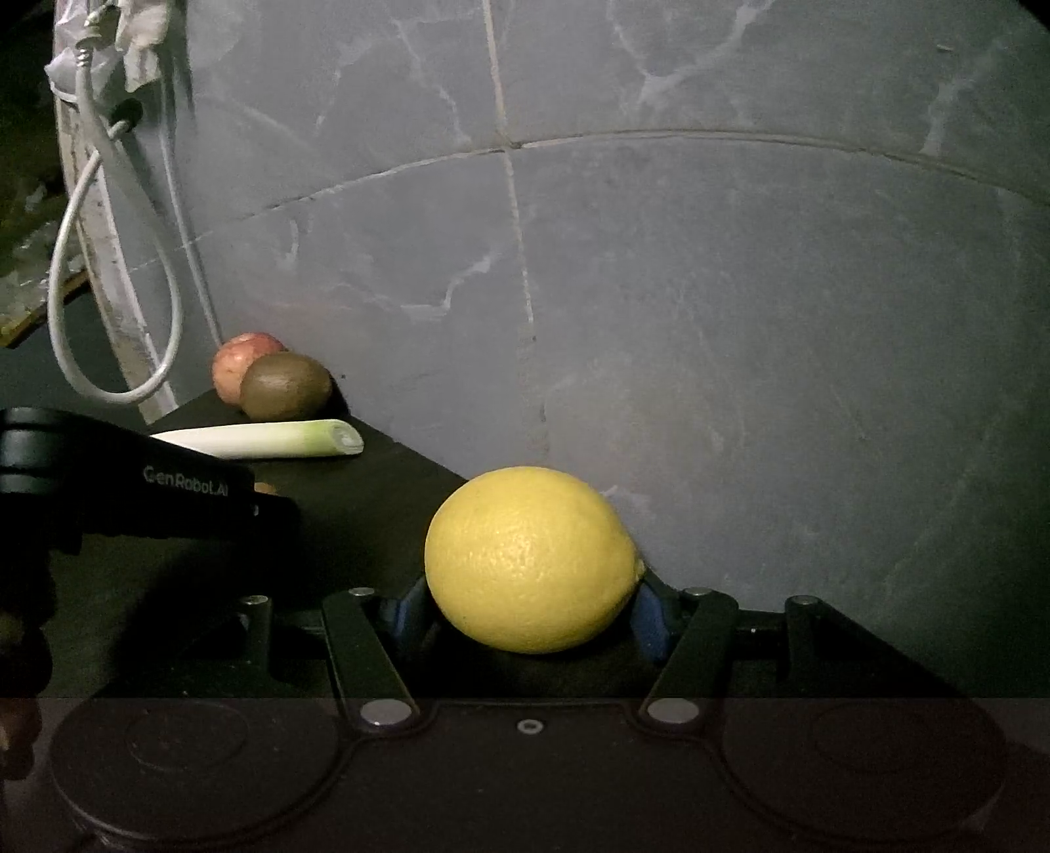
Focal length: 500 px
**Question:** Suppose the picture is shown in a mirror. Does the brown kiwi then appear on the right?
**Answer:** Yes

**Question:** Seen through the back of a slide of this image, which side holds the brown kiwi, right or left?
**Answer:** Right

